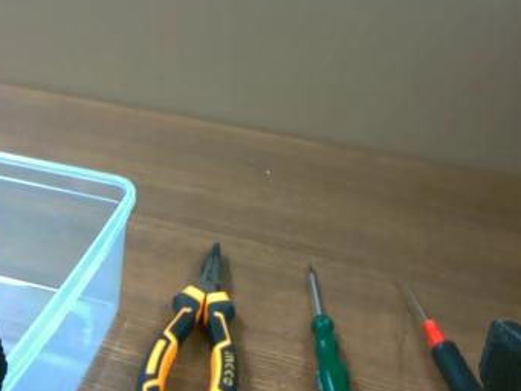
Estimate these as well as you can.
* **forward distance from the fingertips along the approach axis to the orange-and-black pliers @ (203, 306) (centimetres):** 19.2
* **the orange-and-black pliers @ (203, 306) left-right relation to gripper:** left
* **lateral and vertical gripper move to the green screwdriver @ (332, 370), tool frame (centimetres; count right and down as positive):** [5.1, 16.4]
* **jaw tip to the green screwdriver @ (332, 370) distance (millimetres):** 225
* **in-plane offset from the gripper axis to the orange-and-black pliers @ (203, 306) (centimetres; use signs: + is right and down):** [-2.9, 15.6]
